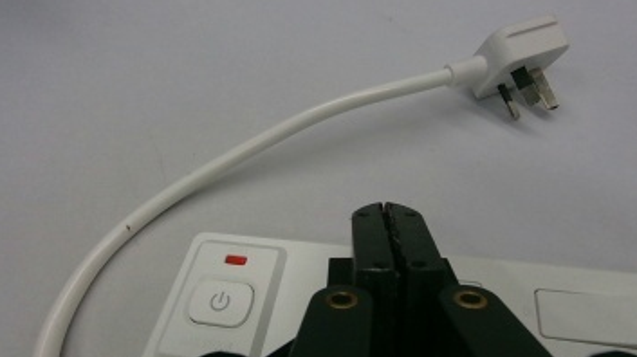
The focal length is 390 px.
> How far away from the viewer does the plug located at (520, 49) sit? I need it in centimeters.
16.3 centimeters from the camera.
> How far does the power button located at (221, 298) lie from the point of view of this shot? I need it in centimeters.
Looks like 11.1 centimeters.
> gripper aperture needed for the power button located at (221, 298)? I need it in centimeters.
The power button located at (221, 298): about 1.7 centimeters.
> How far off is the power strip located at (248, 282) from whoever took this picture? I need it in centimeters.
About 11.4 centimeters from the camera.
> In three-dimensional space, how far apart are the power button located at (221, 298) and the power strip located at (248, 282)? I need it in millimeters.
Roughly 9 millimeters in a straight line.
